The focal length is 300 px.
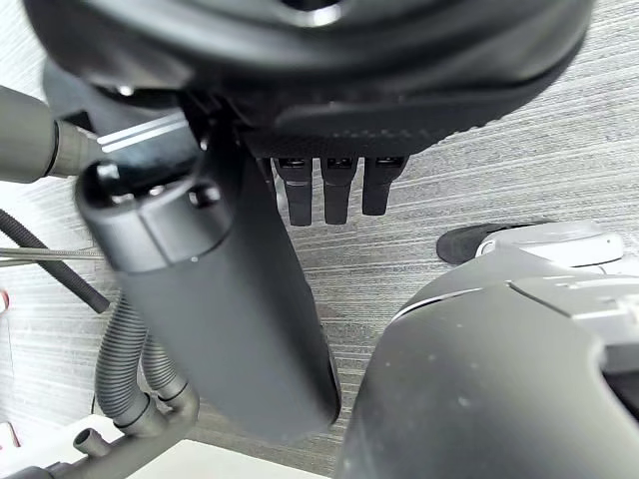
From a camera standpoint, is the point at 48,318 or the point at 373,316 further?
the point at 48,318

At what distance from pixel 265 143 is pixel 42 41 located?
0.041 metres

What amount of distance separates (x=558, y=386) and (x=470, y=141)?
1.855 feet

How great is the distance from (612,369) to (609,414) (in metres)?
0.013

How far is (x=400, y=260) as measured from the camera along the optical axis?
1.980ft

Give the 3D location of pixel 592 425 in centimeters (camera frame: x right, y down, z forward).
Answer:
(5.5, 3.8, 6.0)

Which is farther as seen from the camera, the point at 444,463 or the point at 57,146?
the point at 57,146

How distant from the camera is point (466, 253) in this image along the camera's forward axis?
1.792ft

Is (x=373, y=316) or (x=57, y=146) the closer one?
(x=57, y=146)

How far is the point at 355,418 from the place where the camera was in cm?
9.4

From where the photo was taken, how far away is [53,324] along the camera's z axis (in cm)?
104.4

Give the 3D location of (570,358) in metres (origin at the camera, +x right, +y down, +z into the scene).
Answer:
(0.062, 0.030, 0.075)

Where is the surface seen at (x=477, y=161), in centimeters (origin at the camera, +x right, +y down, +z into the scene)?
(27.6, -14.5, 54.3)

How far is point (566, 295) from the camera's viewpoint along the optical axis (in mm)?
102

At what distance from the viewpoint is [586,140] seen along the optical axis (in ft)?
1.579

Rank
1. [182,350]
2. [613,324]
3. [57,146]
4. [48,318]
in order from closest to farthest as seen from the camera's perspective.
[182,350] → [613,324] → [57,146] → [48,318]

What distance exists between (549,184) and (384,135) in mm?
570

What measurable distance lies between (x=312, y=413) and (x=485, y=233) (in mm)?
535

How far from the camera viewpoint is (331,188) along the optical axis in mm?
153

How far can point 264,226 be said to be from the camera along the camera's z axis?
62 millimetres

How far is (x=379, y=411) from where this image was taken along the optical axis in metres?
0.086

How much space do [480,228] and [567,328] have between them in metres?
0.497

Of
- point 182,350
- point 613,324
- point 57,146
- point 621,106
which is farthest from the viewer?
point 621,106
